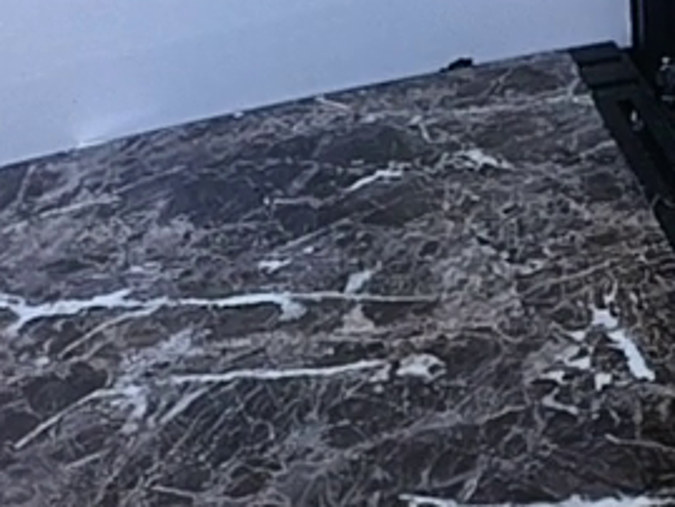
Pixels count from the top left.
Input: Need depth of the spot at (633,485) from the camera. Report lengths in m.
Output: approximately 0.241m
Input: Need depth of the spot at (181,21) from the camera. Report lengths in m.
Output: approximately 0.484m
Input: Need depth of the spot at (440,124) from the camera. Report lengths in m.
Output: approximately 0.426m
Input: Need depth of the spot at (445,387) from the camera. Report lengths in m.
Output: approximately 0.291m
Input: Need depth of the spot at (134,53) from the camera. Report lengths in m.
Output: approximately 0.496m
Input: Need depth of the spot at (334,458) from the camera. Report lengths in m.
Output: approximately 0.280m
